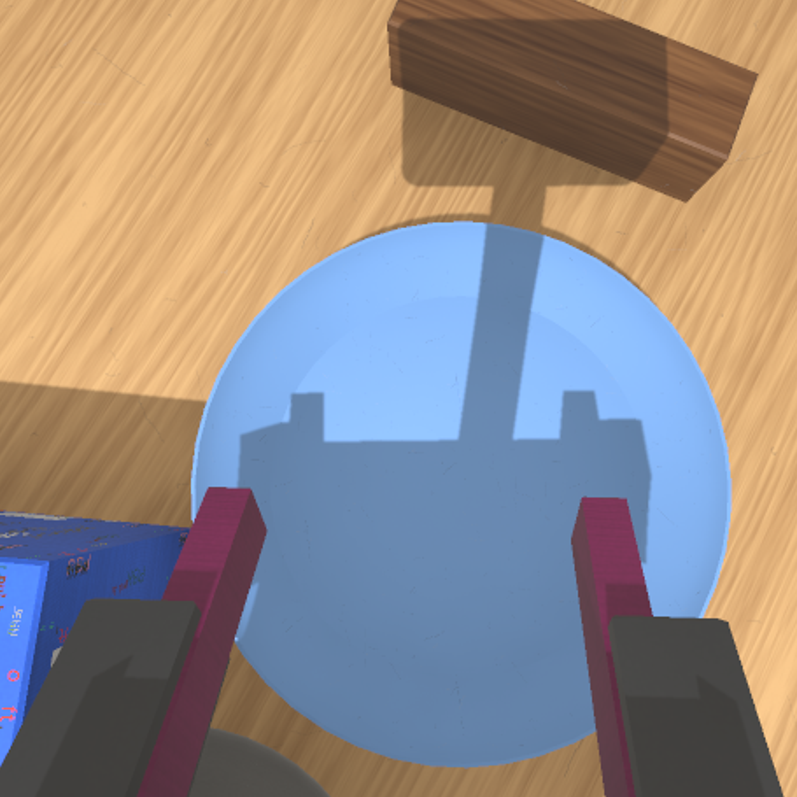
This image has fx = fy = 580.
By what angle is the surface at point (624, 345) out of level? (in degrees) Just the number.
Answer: 45
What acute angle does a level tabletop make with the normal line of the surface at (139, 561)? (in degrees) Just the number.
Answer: 0
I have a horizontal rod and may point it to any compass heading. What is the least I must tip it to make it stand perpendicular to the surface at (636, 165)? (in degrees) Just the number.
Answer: 0
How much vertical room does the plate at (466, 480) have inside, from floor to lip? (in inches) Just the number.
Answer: 0.7
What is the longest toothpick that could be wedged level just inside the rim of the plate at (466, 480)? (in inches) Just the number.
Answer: 5.7
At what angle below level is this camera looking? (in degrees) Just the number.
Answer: 82
